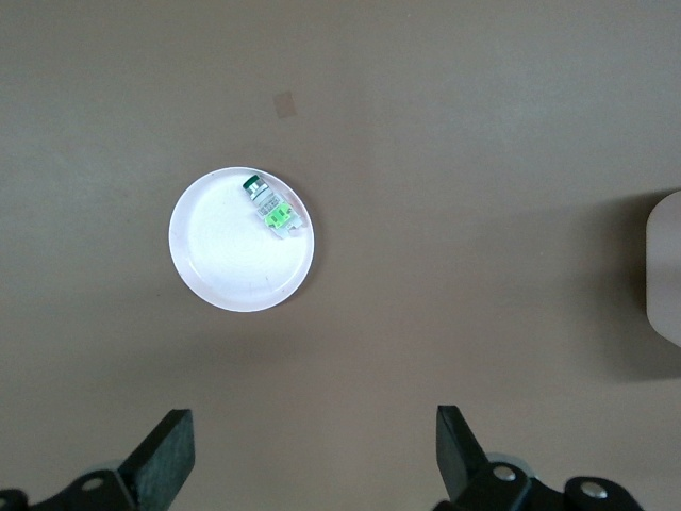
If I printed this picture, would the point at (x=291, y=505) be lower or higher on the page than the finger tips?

lower

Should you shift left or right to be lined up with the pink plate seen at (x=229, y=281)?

left

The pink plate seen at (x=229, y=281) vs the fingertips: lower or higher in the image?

higher

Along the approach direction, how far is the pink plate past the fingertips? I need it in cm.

38.6 cm

